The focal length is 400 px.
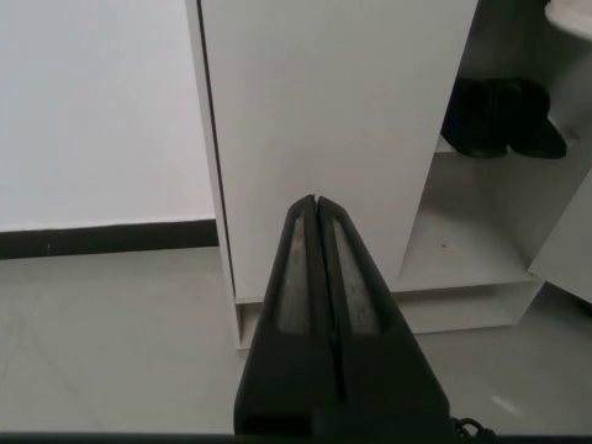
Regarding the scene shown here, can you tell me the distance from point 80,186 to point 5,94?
0.174 meters

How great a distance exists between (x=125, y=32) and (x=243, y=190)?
1.037 feet

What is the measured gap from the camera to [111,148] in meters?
0.650

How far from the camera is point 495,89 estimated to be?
1.880 ft

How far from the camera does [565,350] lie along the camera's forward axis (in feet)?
2.200

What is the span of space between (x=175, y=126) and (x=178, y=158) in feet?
0.194

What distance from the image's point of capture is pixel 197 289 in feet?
2.376

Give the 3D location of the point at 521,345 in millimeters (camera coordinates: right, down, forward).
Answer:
(369, 204, 673)

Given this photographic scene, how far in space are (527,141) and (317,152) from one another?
11.23 inches

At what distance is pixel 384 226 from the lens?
489 mm

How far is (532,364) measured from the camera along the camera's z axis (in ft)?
2.133

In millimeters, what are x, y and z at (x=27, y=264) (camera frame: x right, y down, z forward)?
(-514, 81, 750)

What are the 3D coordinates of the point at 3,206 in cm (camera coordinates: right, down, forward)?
(-51.7, -2.7, 69.0)

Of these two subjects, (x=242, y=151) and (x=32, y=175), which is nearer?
(x=242, y=151)

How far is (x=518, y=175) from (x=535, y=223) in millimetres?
84

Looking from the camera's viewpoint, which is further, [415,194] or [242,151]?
[415,194]

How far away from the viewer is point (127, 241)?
0.763 m

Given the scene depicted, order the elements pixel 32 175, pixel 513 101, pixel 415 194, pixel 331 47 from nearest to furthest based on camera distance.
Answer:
pixel 331 47, pixel 415 194, pixel 513 101, pixel 32 175

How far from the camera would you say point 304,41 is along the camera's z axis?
0.336m

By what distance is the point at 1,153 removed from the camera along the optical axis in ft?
2.073

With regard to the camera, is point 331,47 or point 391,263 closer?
point 331,47

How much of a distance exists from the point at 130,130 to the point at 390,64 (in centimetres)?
44.2

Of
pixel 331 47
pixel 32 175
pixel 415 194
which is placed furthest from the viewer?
pixel 32 175
